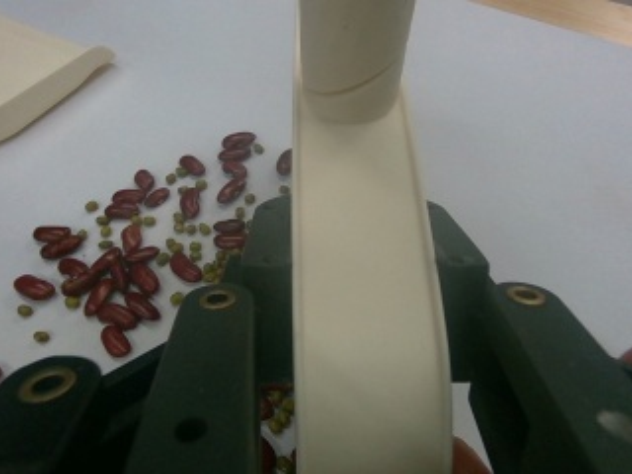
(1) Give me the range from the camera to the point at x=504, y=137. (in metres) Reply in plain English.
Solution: The distance from the camera to the point at x=504, y=137 is 0.220 metres.
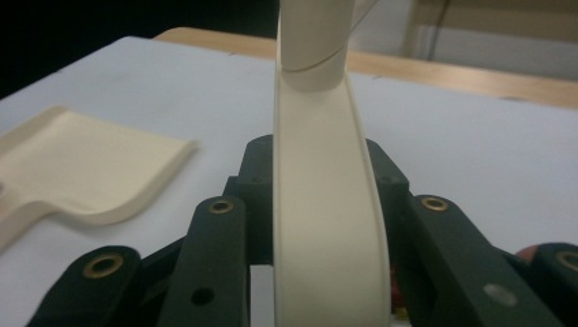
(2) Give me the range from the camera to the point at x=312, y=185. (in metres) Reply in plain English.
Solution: The distance from the camera to the point at x=312, y=185 is 0.074 metres.
